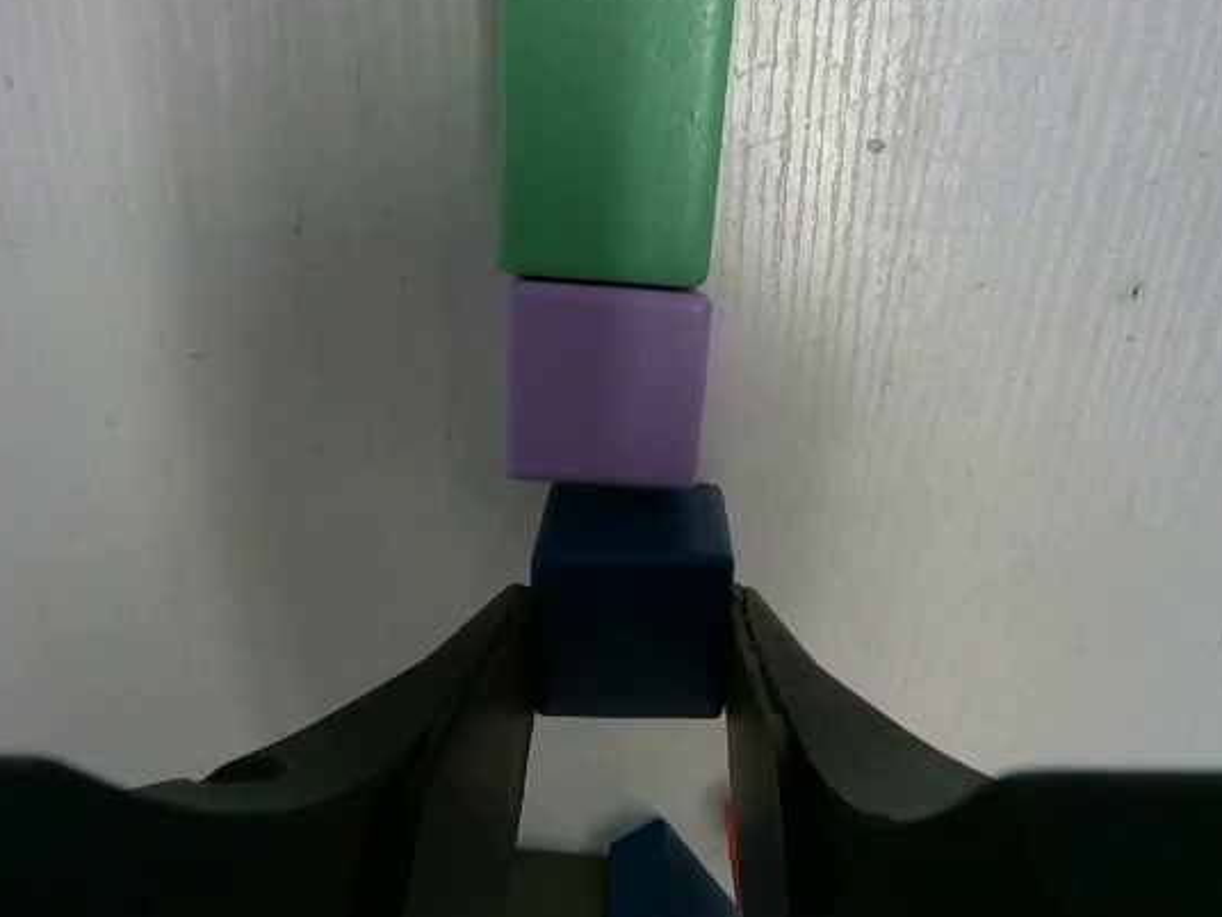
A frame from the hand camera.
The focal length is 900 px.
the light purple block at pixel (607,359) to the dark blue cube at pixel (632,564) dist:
0.03 m
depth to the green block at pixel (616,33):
0.11 m
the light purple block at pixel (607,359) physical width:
0.03 m
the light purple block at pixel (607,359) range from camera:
0.13 m
